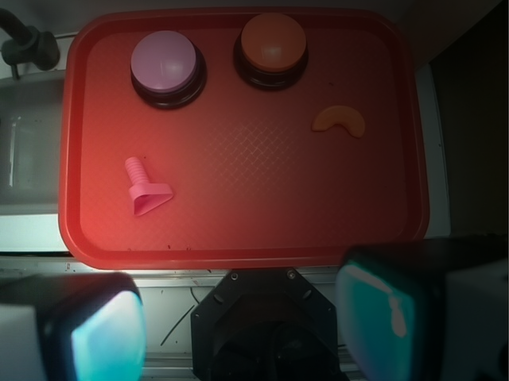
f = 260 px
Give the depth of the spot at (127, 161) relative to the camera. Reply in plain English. Around 0.285 m.
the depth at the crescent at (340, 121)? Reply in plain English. The crescent at (340, 121) sits about 0.299 m away.
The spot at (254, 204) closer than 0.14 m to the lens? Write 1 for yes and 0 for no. 0
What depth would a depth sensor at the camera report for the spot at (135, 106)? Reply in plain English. It's roughly 0.300 m from the lens.
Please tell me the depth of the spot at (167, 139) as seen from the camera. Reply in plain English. 0.297 m, roughly.
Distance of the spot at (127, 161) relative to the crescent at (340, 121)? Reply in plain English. About 0.244 m.
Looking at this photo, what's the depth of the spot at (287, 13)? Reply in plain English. About 0.299 m.
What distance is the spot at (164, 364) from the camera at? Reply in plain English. I'd say 0.294 m.
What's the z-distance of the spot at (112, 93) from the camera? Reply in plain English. Close to 0.302 m.
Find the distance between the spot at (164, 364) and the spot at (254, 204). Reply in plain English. Looks like 0.214 m.
